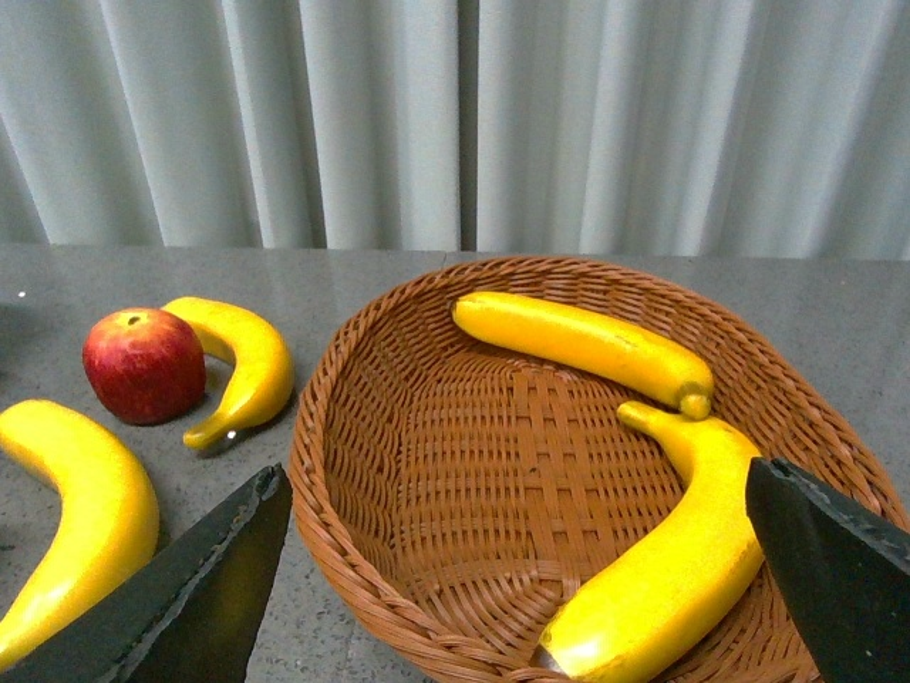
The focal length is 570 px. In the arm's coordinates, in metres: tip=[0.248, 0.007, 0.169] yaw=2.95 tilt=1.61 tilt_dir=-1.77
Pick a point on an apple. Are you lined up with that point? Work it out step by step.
Apple: at (142, 364)
Spot straight below the gripper: below the image
Error right in the image ≈ -0.199 m
Error up in the image ≈ 0.219 m
Image right, in the arm's axes = (cos(yaw), sin(yaw)) = (cos(2.95), sin(2.95)) = (-0.982, 0.190)
Image up, in the arm's axes = (-sin(yaw), cos(yaw)) = (-0.190, -0.982)
Move = error right × image right + error up × image up = -0.199 × (-0.982, 0.190) + 0.219 × (-0.190, -0.982) = (0.154, -0.253) m
Target = tip + move = (0.248, 0.007) + (0.154, -0.253) = (0.402, -0.246) m
Length of the move = √(0.154² + (-0.253)²) = 0.296 m
Lined up (within 0.02 m)? 0.296 ≥ 0.02, so no
